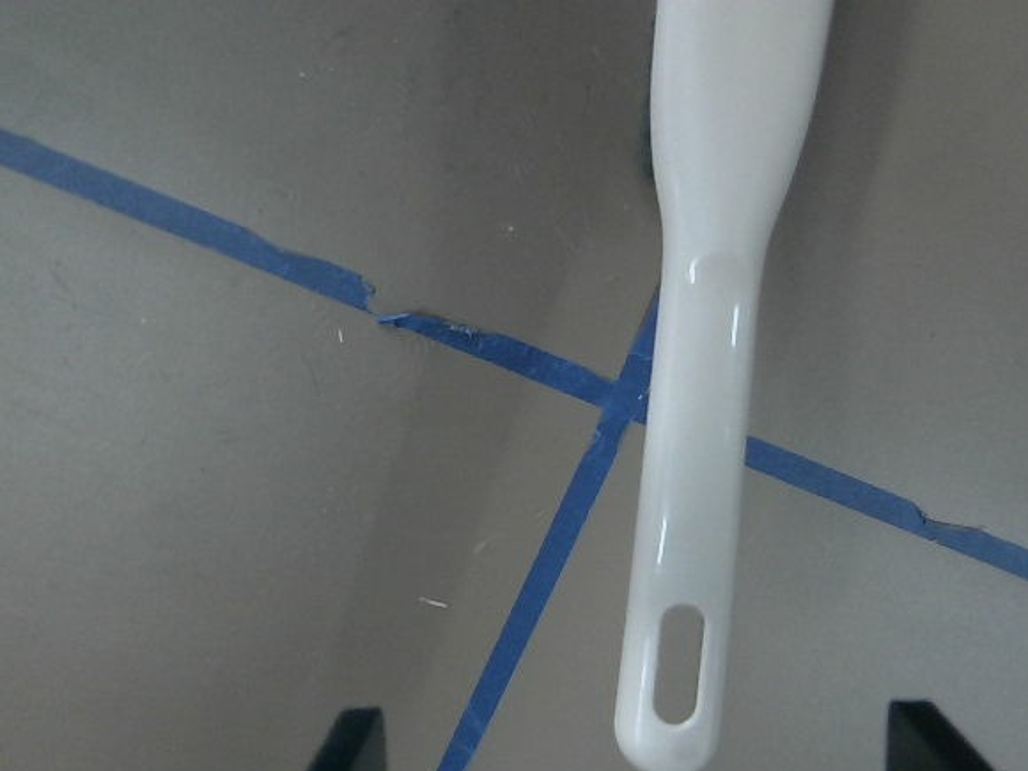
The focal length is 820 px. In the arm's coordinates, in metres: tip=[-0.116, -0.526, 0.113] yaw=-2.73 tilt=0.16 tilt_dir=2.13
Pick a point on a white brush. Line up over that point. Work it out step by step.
White brush: at (738, 62)
Where the gripper would land: (600, 519)
Offset right in the image ≈ 0.028 m
Offset up in the image ≈ 0.130 m
Image right, in the arm's axes = (cos(yaw), sin(yaw)) = (cos(-2.73), sin(-2.73)) = (-0.916, -0.400)
Image up, in the arm's axes = (-sin(yaw), cos(yaw)) = (0.400, -0.916)
Move = offset right · image right + offset up · image up = 0.028 · (-0.916, -0.400) + 0.130 · (0.400, -0.916) = (0.026, -0.130) m
Goal = tip + move = (-0.116, -0.526) + (0.026, -0.130) = (-0.090, -0.656) m
Length of the move = √(0.026² + (-0.130)²) = 0.133 m
Lined up before moving (within 0.02 m)? 0.133 ≥ 0.02, so no
